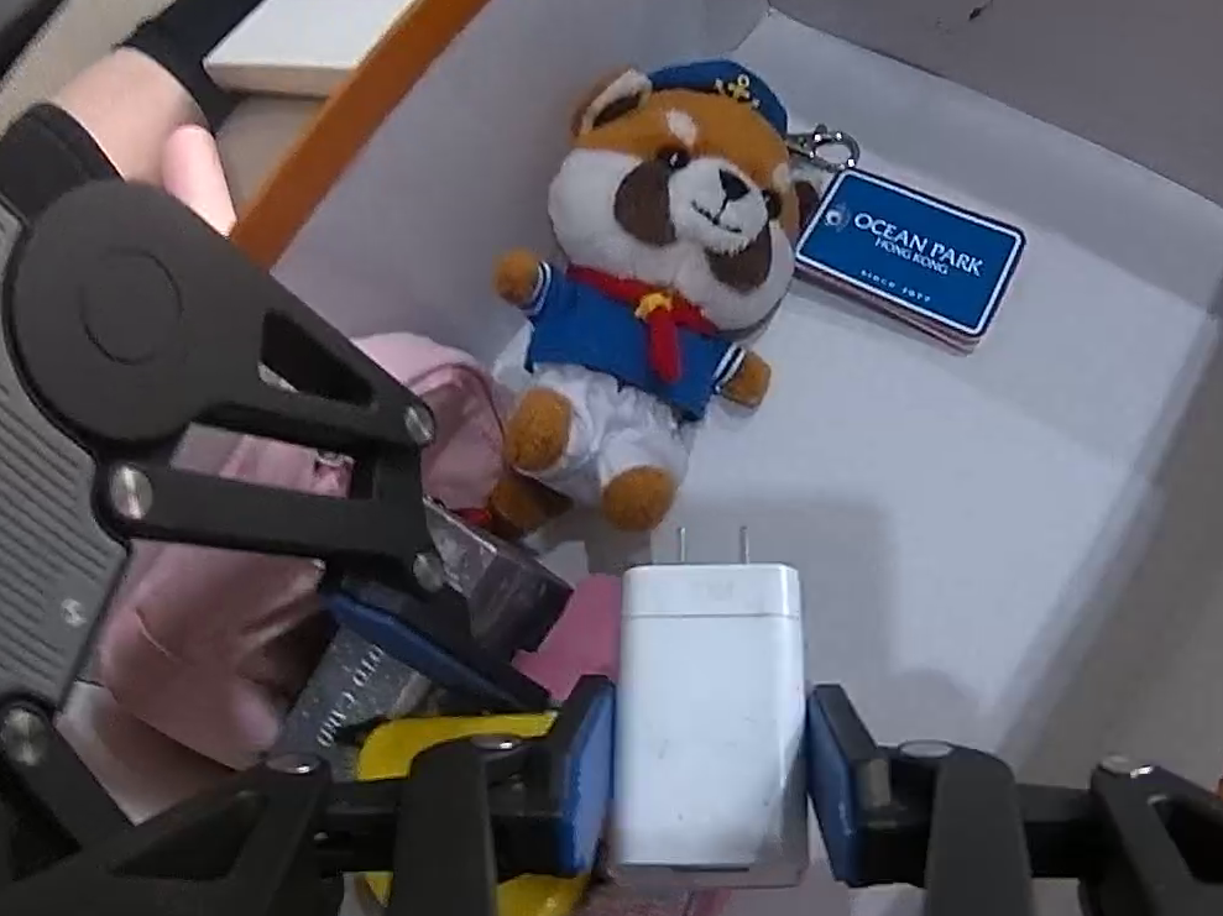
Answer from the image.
what depth is the white block at
Give it in m. No need to be exact.
=> 0.31 meters
For the white wall charger and the red panda plush, which is farther from the camera?
=> The red panda plush
So how long's the blue Ocean Park tag in m? No need to be exact.
=> 0.06 meters
